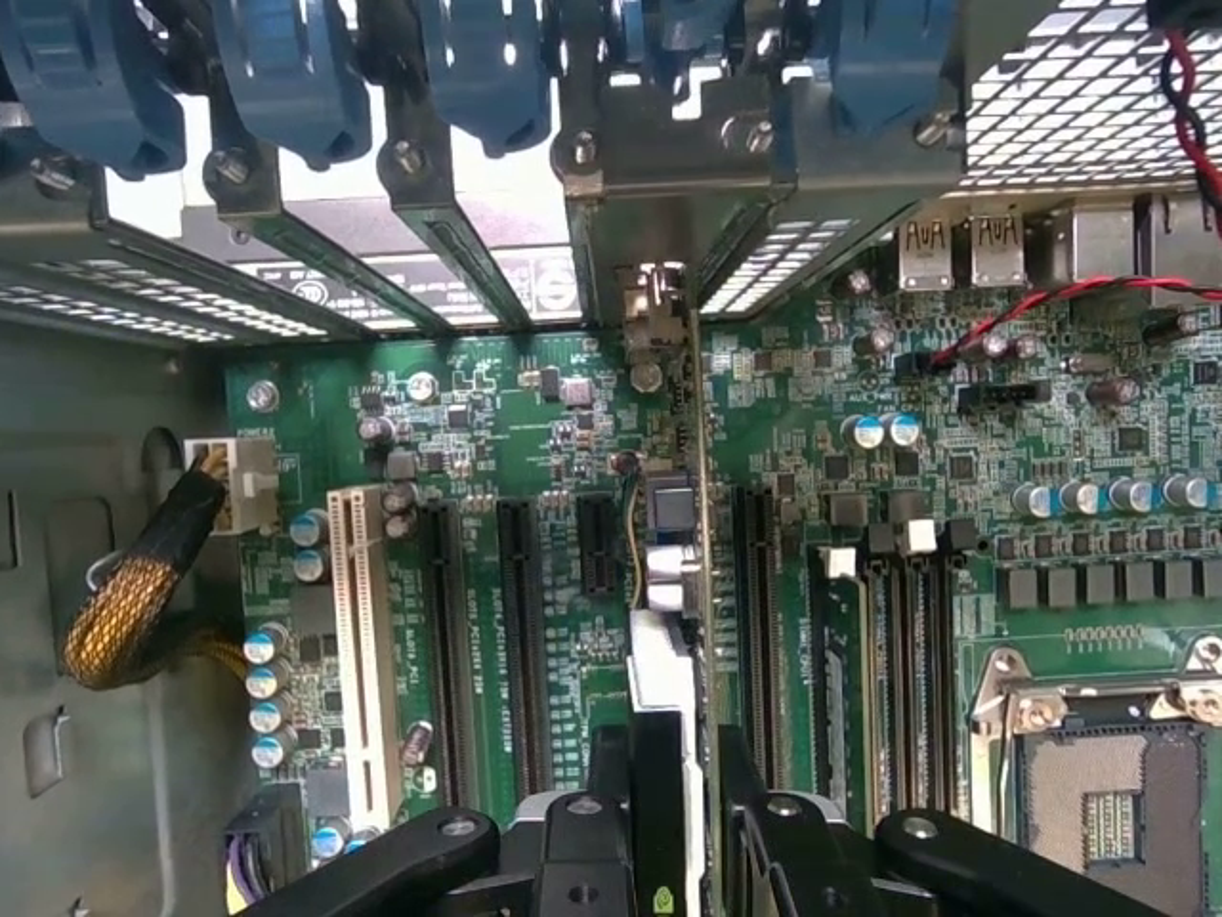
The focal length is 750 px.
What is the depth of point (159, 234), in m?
0.098
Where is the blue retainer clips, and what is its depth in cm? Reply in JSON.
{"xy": [489, 79], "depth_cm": 7.5}
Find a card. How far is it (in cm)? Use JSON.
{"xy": [663, 631], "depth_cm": 15.1}
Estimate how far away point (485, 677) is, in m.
0.201
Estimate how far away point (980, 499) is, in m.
0.200
